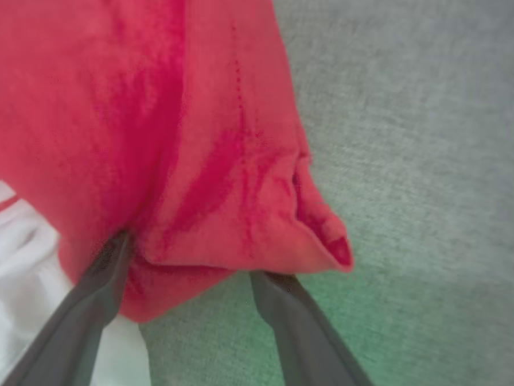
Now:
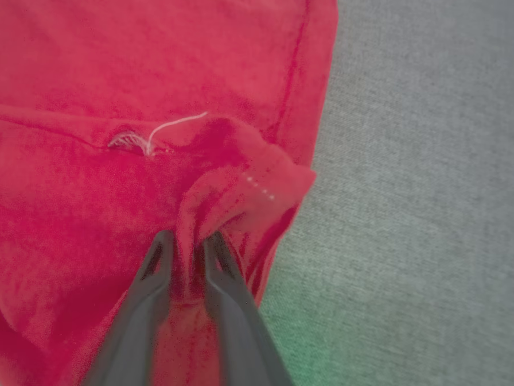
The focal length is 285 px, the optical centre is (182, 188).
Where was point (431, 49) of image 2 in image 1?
out of view
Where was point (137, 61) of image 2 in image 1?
out of view
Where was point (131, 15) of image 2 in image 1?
out of view
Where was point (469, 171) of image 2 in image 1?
out of view
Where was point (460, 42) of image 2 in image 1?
out of view
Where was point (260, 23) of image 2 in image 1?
out of view
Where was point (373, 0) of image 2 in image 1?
out of view
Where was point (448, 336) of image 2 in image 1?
out of view
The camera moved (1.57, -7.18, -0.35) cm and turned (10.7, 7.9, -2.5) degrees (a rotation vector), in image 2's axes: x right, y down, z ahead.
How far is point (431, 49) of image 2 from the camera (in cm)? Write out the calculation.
In image 1: out of view, so can't triangulate
Depth by eye ≈ 14.3 cm
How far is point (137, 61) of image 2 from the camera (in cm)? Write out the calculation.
In image 1: out of view, so can't triangulate
Depth by eye ≈ 12.9 cm
